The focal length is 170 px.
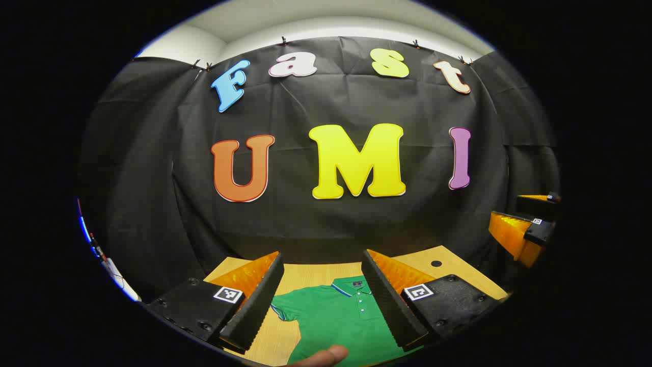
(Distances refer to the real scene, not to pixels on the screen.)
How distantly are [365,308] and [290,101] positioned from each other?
0.842m

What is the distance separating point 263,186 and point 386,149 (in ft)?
1.545

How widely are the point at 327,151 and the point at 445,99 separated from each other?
629 millimetres

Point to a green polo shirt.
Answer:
(333, 318)

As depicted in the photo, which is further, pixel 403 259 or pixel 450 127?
pixel 403 259

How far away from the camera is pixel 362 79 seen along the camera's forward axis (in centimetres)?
49.9

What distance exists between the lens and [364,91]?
513mm

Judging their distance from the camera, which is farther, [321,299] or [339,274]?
[339,274]

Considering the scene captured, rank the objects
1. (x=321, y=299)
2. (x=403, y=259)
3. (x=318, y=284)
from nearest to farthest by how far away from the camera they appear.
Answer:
(x=321, y=299)
(x=318, y=284)
(x=403, y=259)

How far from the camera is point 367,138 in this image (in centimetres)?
53.8

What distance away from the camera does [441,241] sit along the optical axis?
1.964 ft

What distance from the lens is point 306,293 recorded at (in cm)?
43.7

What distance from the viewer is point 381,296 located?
0.264ft

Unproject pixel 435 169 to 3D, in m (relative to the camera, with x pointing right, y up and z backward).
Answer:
(0.438, 0.080, -0.535)

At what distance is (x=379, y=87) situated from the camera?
50.7cm

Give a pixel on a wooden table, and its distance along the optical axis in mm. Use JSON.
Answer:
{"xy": [316, 273], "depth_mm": 555}

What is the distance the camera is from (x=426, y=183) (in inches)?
21.70

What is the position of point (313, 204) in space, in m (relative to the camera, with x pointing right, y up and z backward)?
(-0.039, -0.068, -0.574)

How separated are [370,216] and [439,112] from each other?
1.931ft
